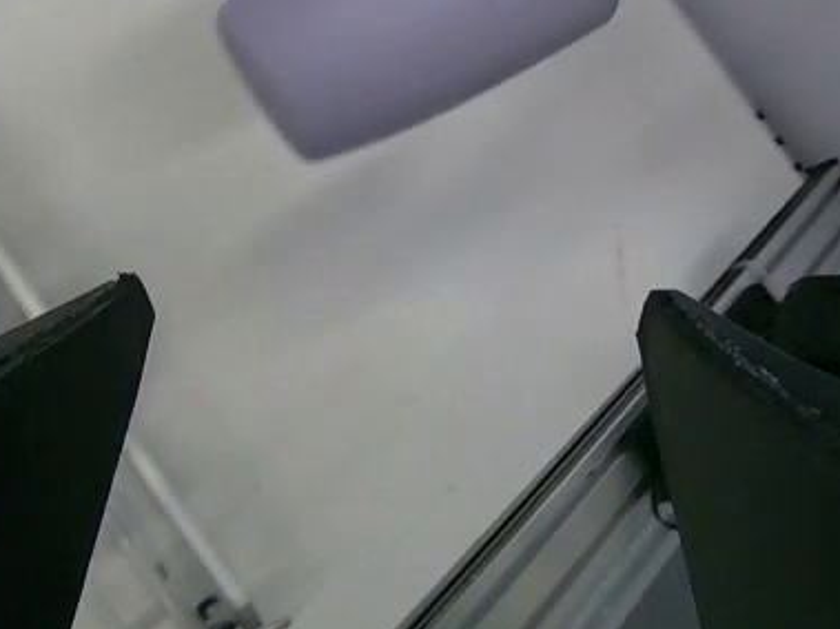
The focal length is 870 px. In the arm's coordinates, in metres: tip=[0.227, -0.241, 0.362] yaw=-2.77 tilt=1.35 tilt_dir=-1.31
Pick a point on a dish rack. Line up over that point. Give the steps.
Dish rack: pixel (167, 621)
Where the gripper would land: (94, 500)
Offset right in the image ≈ 0.044 m
Offset up in the image ≈ -0.054 m
Image right, in the arm's axes = (cos(yaw), sin(yaw)) = (cos(-2.77), sin(-2.77)) = (-0.932, -0.363)
Image up, in the arm's axes = (-sin(yaw), cos(yaw)) = (0.363, -0.932)
Move = offset right · image right + offset up · image up = 0.044 · (-0.932, -0.363) + (-0.054) · (0.363, -0.932) = (-0.061, 0.034) m
New position = tip + move = (0.227, -0.241) + (-0.061, 0.034) = (0.166, -0.207) m
Length of the move = √((-0.061)² + 0.034²) = 0.070 m
Lined up before the move (within 0.02 m)? 0.070 ≥ 0.02, so no
